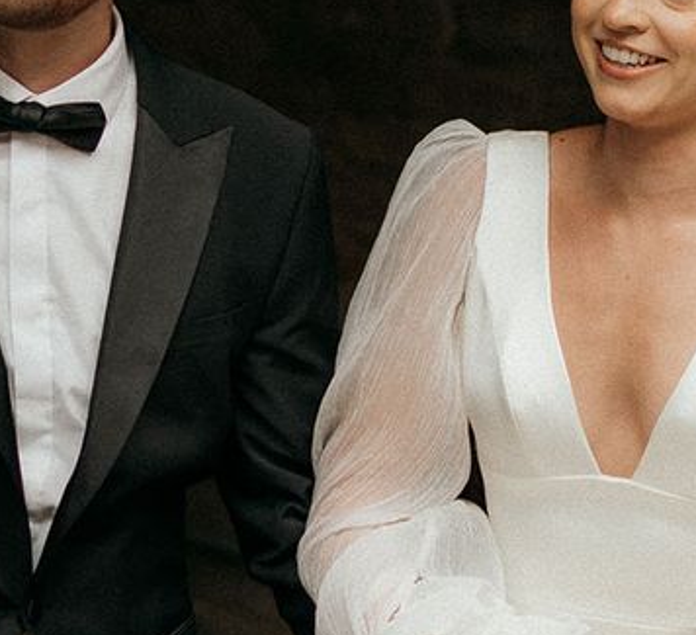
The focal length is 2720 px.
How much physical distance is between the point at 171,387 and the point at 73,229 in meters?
0.23

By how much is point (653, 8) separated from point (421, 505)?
67 cm

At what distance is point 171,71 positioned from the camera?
3.43 metres

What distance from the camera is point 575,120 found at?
5.61m

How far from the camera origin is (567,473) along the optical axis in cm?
316

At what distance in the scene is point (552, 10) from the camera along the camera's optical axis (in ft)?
17.8

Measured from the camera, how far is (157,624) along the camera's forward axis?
3323 mm

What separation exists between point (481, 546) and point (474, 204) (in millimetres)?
413

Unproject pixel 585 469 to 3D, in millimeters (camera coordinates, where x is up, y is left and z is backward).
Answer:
(-176, -275, -3156)

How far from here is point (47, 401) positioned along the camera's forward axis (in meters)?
3.24

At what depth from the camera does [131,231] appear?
3270 millimetres

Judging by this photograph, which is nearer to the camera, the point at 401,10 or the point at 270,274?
the point at 270,274

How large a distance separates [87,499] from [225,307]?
295 millimetres

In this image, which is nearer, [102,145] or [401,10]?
[102,145]

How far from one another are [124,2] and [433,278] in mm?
3103

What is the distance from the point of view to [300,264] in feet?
11.1

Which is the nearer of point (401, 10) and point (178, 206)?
point (178, 206)

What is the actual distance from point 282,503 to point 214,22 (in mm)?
2876

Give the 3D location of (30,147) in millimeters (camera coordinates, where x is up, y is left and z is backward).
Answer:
(205, 383, -3272)

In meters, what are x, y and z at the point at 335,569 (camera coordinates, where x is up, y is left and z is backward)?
(-0.29, 0.01, -3.18)

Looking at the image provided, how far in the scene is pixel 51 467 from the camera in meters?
3.25
